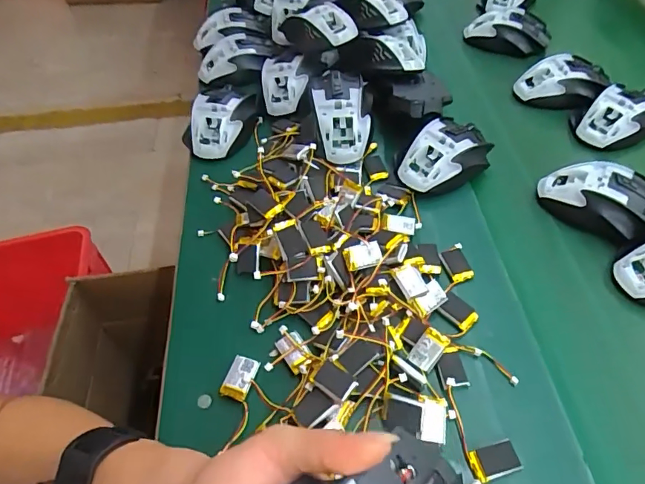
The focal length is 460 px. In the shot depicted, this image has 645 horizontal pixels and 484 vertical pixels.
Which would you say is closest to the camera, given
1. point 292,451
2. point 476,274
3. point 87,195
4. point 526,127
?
point 292,451

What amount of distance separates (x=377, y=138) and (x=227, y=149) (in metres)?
0.172

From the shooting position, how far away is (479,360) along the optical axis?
1.184 feet

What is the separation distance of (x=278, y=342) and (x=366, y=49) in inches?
14.61

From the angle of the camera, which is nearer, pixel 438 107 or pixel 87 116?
pixel 438 107

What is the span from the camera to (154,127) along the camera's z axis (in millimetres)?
1797

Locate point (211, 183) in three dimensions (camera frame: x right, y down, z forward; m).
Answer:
(-0.119, -0.062, 0.495)

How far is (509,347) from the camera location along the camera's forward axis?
37.0 centimetres

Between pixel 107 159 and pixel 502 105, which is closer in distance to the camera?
pixel 502 105

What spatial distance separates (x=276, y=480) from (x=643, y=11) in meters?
0.912

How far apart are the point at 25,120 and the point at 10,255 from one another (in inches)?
57.46

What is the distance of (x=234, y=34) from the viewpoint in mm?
643

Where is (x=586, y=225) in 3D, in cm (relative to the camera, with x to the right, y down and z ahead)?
(25.9, -1.6, 44.4)

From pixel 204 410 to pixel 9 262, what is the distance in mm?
914

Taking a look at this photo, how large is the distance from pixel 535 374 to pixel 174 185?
4.867 feet

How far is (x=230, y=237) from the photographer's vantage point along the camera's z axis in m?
0.444

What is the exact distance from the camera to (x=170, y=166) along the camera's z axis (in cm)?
164.0

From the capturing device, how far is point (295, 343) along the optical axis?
37.0cm

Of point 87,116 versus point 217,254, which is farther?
point 87,116

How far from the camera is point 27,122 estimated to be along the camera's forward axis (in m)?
2.154

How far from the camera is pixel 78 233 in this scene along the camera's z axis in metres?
1.032

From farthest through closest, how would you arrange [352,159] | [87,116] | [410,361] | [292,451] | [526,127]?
[87,116]
[526,127]
[352,159]
[410,361]
[292,451]

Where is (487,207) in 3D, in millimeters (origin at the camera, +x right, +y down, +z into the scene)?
(182, -38, 502)
